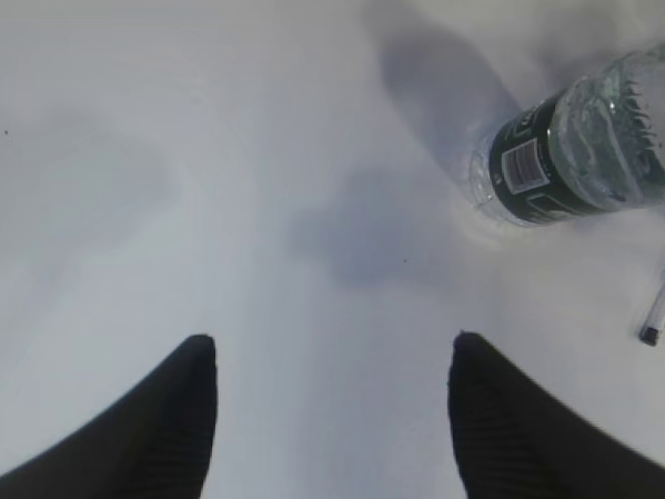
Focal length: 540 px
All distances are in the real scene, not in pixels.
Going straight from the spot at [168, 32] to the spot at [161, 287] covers 12.6 centimeters.
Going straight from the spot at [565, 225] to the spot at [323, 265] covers 14.2 centimeters.
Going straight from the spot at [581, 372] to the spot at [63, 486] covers 30.0 centimeters.
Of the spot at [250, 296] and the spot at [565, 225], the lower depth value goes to the spot at [250, 296].
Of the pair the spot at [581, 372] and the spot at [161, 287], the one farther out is the spot at [581, 372].
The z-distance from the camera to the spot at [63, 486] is 6.7 centimeters.
